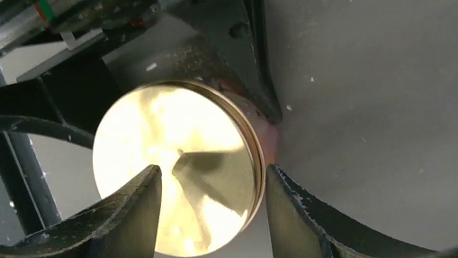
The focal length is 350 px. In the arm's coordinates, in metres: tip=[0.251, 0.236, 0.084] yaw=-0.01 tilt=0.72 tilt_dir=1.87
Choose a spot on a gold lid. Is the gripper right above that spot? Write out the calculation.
Gold lid: pixel (179, 130)
Spot straight below the gripper: (214, 172)
Offset right in the picture: about -0.016 m
Offset up in the picture: about 0.017 m
Picture right, in the arm's axes = (cos(yaw), sin(yaw)) = (cos(-0.01), sin(-0.01)) = (1.000, -0.010)
Picture up, in the arm's axes = (-sin(yaw), cos(yaw)) = (0.010, 1.000)
Move = offset right * picture right + offset up * picture up = -0.016 * (1.000, -0.010) + 0.017 * (0.010, 1.000) = (-0.016, 0.017) m
New position = tip + move = (0.251, 0.236) + (-0.016, 0.017) = (0.235, 0.253) m
Length of the move = sqrt((-0.016)^2 + 0.017^2) = 0.023 m
Lined up (within 0.02 m)? 0.023 >= 0.02, so no
